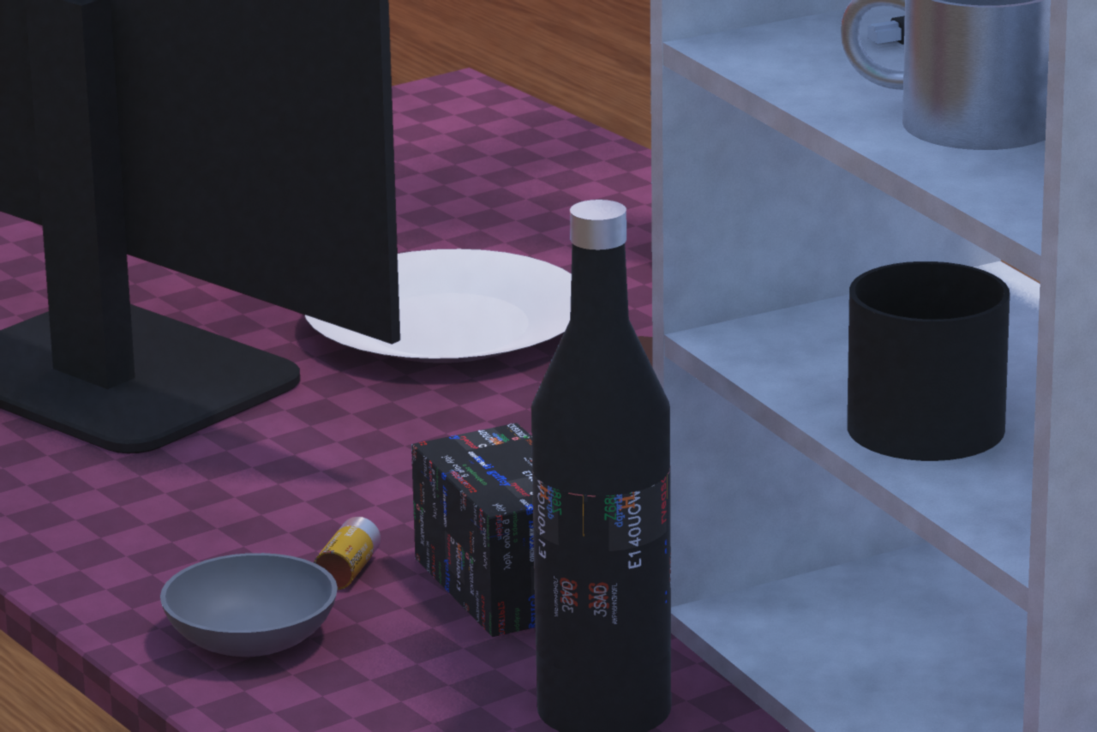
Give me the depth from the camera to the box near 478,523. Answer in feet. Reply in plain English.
Looking through the camera, the box near 478,523 is about 7.2 feet away.
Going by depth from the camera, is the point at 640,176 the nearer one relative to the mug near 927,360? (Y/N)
N
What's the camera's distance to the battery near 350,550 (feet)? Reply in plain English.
From the viewpoint of this photo, the battery near 350,550 is 7.4 feet away.
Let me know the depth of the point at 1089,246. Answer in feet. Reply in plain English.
Measured from the camera, the point at 1089,246 is 5.8 feet away.
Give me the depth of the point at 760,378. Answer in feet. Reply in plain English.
In camera coordinates, the point at 760,378 has a depth of 6.8 feet.
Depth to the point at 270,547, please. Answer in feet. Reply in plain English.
The depth at the point at 270,547 is 7.6 feet.
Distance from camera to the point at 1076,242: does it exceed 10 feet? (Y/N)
N
